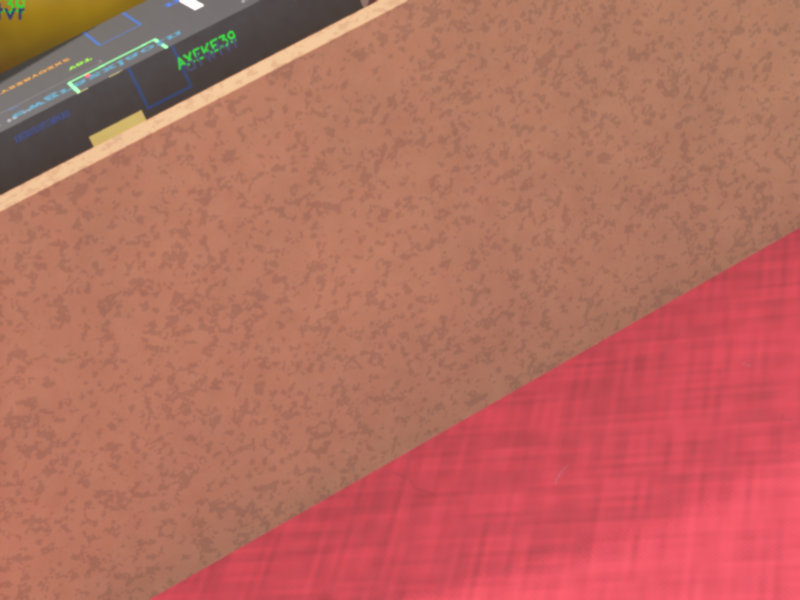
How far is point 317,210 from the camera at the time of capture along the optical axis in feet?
1.37

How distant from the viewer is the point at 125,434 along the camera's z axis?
1.390 ft

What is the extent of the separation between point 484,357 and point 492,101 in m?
0.07

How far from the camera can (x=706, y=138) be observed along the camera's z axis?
0.46 metres

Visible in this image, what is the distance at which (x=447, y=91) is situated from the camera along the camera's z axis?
16.44 inches

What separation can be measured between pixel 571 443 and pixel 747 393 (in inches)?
1.83

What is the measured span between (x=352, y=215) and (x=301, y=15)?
6.0 centimetres

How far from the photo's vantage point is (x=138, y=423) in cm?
42.4

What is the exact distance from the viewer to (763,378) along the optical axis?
446 mm

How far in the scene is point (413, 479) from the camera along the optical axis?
45.6cm

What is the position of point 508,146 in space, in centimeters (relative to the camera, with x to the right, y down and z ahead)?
(2.7, -3.8, 43.3)

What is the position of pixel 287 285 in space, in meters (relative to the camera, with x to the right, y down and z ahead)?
(-0.027, -0.004, 0.424)

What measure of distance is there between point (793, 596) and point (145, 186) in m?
0.17

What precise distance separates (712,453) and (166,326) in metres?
0.14

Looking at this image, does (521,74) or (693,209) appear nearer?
(521,74)

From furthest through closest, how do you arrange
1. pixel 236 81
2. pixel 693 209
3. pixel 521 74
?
pixel 693 209
pixel 521 74
pixel 236 81

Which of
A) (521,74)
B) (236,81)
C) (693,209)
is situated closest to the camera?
(236,81)

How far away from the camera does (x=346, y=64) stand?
1.320ft

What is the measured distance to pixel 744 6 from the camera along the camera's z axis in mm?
444

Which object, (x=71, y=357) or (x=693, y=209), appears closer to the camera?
(x=71, y=357)

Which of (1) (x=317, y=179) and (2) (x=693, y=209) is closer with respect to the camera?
(1) (x=317, y=179)

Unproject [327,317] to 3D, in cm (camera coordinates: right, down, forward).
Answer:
(-1.8, 0.4, 43.3)

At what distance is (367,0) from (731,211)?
145 millimetres
